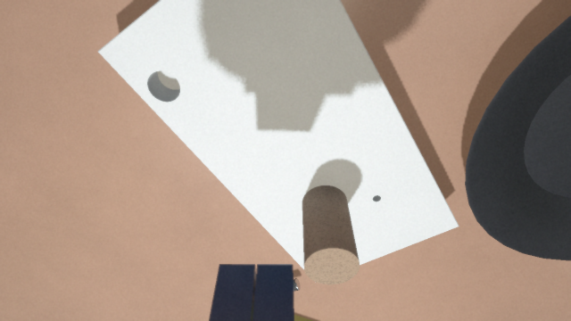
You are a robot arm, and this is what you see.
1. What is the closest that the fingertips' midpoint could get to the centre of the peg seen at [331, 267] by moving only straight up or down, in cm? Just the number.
4.5
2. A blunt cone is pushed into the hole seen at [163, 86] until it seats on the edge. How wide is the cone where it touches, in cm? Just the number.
1.7
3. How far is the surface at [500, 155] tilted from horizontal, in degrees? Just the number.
26
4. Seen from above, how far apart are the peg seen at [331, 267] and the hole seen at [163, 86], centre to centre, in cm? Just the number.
11.5
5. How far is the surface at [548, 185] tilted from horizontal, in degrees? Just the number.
0
